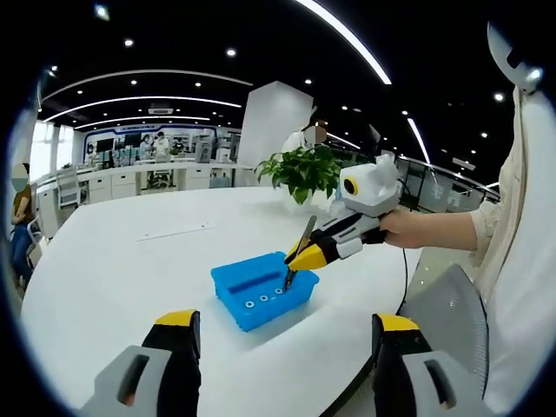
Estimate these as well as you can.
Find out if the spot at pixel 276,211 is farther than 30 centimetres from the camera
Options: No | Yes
Yes
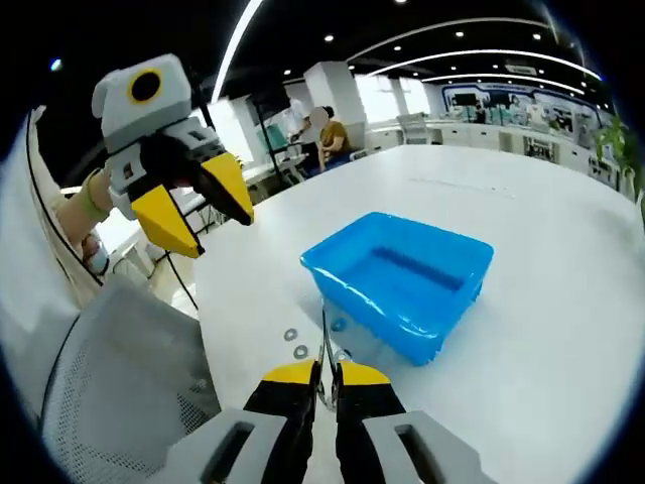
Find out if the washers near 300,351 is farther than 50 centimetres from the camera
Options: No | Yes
No
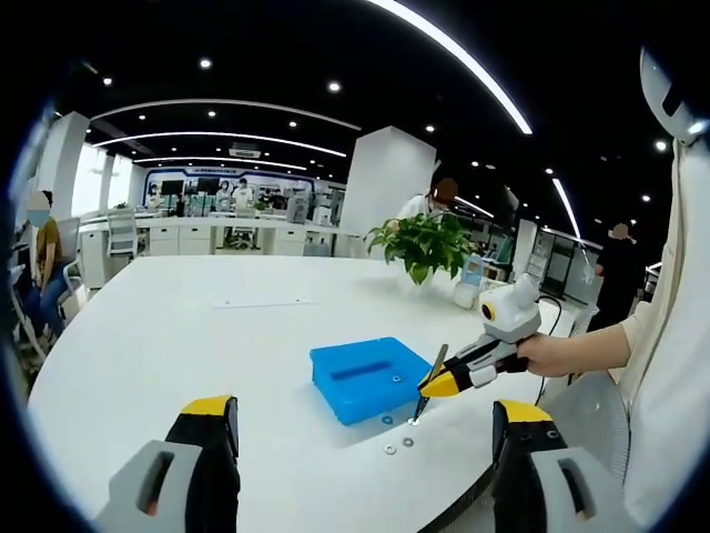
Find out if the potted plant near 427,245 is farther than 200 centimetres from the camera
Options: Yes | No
No
